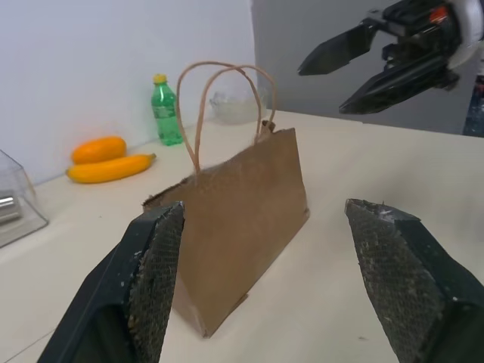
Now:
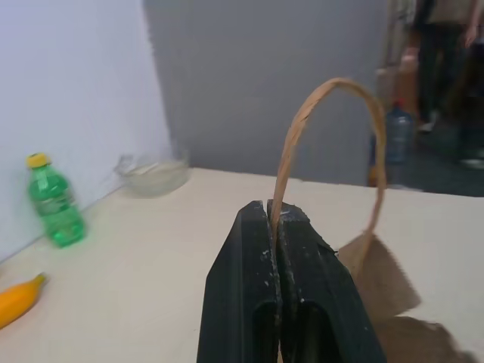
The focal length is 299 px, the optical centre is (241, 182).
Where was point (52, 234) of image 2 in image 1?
[162, 135]
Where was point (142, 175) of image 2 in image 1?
[229, 105]
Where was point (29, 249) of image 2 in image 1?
[146, 145]
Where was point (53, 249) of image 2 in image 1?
[162, 145]
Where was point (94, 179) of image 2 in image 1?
[194, 106]
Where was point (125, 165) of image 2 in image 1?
[218, 99]
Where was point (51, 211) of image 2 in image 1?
[163, 116]
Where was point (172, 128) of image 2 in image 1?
[261, 75]
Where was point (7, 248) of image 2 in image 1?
[134, 141]
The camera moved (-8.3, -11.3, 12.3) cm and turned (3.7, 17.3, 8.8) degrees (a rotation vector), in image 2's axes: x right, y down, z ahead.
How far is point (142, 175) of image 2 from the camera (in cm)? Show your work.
In image 1: (229, 105)
Lens distortion: small
Corrected for the turn = (229, 105) rotated by (-3.7, -17.3, -8.8) degrees = (125, 131)
Parallax in y = 131 - 175 = -44 px
Pixels from centre = 131 - 182 = -51 px
Depth = (focal length * move down - pixels from centre * move ahead) / parallax = (299 * (-11.3) - (-51) * 12.3) / (-44) = (-3378.7 - (-627.3)) / (-44) = -2751.4 / (-44) = 62.5 cm
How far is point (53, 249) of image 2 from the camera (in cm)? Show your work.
In image 1: (162, 145)
Lens distortion: small
Corrected for the turn = (162, 145) rotated by (-3.7, -17.3, -8.8) degrees = (50, 182)
Parallax in y = 182 - 249 = -67 px
Pixels from centre = 182 - 182 = 0 px
Depth = (focal length * move down - pixels from centre * move ahead) / parallax = (299 * (-11.3) - 0 * 12.3) / (-67) = (-3378.7 - 0) / (-67) = -3378.7 / (-67) = 50.4 cm
